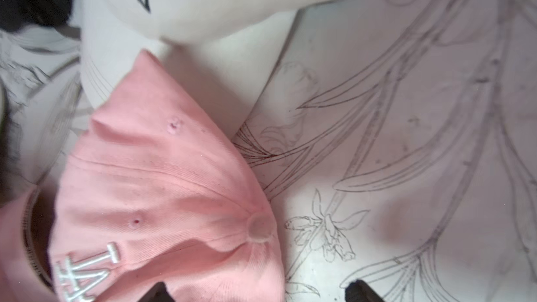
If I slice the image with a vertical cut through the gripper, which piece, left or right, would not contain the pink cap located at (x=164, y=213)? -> right
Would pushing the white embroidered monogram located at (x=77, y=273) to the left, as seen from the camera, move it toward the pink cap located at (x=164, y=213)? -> no
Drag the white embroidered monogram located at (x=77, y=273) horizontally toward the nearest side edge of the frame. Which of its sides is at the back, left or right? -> right
